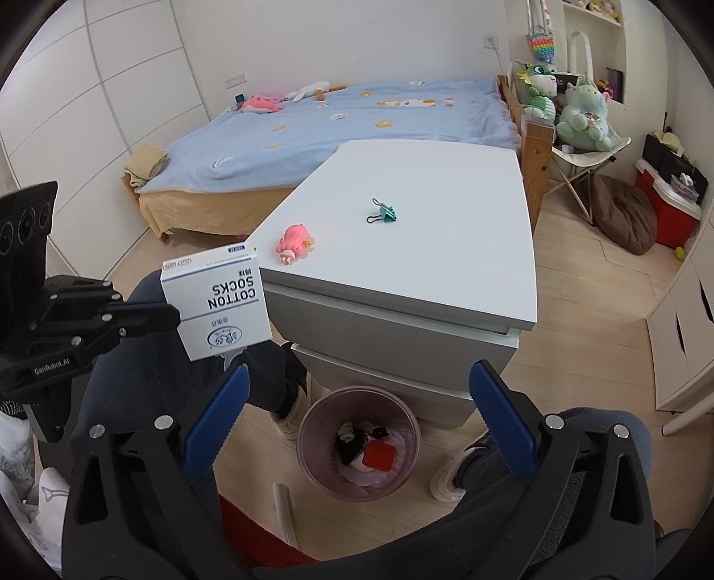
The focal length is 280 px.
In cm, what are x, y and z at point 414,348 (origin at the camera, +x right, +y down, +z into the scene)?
(6.6, 6.8, 30.7)

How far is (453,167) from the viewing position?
382 millimetres

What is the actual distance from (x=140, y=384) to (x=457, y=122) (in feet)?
3.334

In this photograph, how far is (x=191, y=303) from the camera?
0.150 m

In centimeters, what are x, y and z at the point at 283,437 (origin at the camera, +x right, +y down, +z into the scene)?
(-18.9, 38.1, 61.3)

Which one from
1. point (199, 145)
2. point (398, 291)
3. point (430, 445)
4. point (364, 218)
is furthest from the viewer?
point (199, 145)

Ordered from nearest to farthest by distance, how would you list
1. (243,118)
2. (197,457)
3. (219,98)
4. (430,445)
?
1. (197,457)
2. (430,445)
3. (243,118)
4. (219,98)

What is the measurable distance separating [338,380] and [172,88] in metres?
2.580

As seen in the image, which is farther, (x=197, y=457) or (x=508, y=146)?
(x=508, y=146)

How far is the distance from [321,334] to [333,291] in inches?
4.76

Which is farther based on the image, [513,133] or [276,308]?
[513,133]

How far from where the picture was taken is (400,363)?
0.357 m

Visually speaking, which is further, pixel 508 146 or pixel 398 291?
pixel 508 146

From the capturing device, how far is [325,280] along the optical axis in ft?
0.884

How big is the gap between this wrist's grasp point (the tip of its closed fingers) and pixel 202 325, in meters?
0.108

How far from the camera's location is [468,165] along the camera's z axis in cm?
38.1

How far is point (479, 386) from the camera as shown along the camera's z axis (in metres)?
0.100

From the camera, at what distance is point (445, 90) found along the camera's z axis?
1.098 metres

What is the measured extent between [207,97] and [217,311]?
266.8 cm

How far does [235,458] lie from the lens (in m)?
0.584

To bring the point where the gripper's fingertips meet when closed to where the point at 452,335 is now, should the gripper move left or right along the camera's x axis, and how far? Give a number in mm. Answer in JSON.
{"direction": "right", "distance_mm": 92}

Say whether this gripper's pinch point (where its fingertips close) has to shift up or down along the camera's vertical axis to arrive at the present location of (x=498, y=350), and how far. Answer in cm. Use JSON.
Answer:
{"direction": "down", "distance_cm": 2.6}

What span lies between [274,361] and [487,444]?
482mm

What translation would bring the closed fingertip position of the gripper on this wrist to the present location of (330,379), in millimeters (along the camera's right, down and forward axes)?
(-56, 148, 414)

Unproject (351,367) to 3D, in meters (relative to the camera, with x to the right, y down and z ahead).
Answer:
(-0.010, 0.129, 0.439)

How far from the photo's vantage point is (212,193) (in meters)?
0.871

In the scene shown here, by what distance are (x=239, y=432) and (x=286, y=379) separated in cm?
24.7
